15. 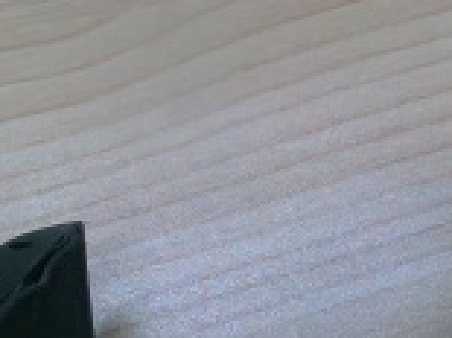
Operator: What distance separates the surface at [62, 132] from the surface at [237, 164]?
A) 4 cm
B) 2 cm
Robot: A
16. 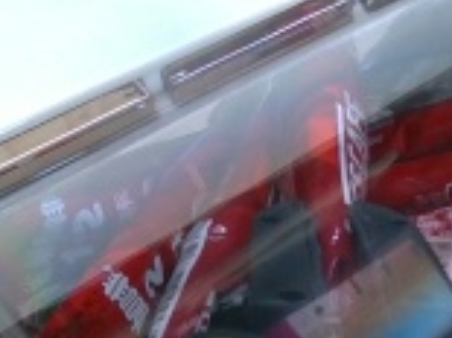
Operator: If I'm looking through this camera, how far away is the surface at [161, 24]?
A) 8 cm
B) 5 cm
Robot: A
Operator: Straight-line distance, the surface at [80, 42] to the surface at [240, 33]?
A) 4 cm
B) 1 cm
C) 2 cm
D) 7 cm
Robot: C
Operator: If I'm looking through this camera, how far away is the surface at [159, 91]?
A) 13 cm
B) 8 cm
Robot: B
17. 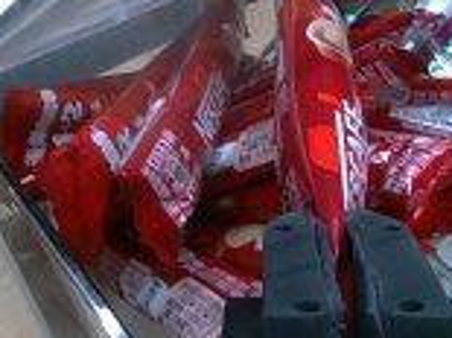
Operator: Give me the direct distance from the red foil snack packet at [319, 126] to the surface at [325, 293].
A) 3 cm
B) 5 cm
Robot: B
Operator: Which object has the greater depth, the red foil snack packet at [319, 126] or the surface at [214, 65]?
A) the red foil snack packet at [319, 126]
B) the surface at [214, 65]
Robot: B
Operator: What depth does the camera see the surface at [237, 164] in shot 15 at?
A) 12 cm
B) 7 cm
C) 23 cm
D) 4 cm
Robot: A
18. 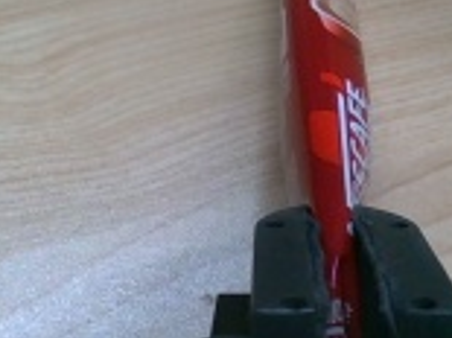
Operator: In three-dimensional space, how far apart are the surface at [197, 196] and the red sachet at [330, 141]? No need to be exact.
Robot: 4 cm
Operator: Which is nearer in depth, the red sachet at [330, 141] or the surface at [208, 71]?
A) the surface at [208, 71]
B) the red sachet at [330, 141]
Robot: B
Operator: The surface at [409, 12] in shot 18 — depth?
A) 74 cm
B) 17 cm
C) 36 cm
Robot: B
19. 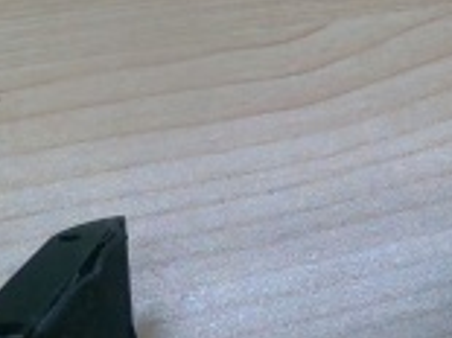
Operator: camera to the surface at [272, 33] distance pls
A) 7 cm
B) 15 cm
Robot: B
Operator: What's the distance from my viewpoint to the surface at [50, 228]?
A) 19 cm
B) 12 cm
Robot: B
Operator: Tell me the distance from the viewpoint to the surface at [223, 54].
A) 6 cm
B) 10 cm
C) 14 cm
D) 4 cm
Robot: C
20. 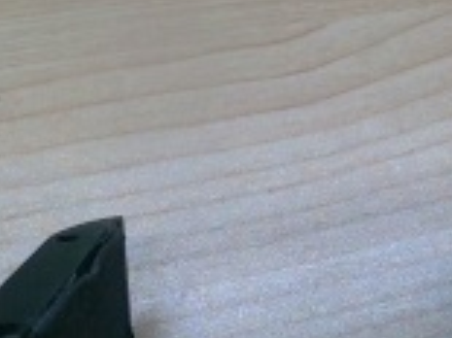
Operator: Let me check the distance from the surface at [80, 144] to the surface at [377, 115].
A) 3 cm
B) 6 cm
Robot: B
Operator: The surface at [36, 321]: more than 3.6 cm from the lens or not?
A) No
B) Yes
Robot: B
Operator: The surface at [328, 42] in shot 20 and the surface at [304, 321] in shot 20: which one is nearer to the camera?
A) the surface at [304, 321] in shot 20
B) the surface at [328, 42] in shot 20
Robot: A
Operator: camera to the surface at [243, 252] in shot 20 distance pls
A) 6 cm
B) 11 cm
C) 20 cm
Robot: B
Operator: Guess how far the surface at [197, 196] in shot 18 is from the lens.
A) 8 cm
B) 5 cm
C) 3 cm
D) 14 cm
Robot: D
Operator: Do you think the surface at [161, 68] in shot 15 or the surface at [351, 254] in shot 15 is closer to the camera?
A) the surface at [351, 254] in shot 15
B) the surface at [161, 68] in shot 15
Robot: A
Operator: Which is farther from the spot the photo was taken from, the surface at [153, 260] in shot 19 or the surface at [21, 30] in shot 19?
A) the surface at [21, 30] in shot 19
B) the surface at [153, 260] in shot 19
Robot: A
